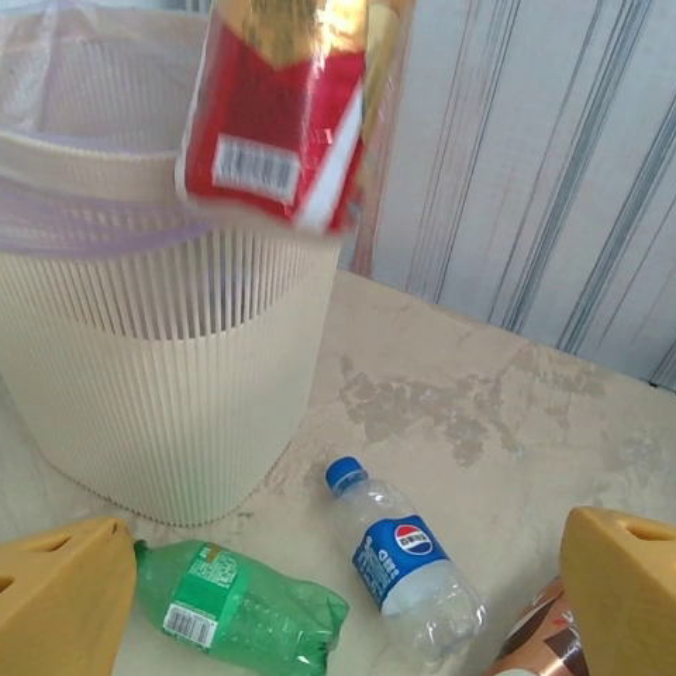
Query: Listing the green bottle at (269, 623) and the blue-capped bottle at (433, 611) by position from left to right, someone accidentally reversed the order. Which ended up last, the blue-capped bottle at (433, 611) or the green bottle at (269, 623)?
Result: the green bottle
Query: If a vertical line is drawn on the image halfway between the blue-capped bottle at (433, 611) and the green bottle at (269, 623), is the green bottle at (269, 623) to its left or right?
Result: left
